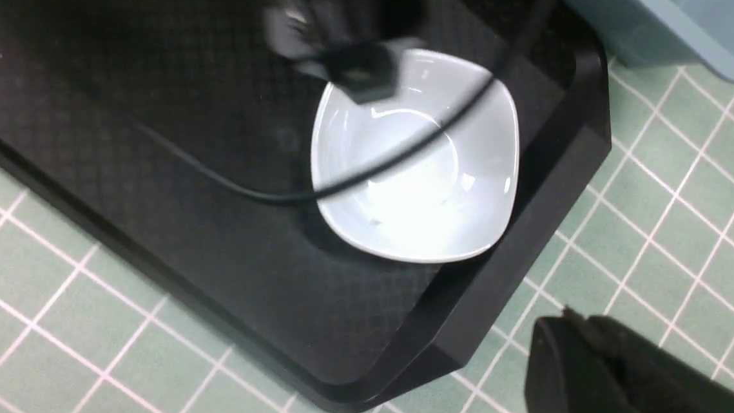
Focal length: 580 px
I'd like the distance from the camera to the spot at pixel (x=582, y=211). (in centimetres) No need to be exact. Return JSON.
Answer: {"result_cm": 41}
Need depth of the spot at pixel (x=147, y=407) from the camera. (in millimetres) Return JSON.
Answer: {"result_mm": 334}
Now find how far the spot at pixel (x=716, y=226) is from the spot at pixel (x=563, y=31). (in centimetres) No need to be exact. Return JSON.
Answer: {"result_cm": 18}
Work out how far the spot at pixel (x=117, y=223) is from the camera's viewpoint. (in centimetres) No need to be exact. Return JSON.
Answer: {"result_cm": 34}
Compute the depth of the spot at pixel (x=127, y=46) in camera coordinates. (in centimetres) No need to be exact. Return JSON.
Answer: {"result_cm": 35}
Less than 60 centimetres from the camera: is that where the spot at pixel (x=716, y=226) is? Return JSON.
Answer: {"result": true}
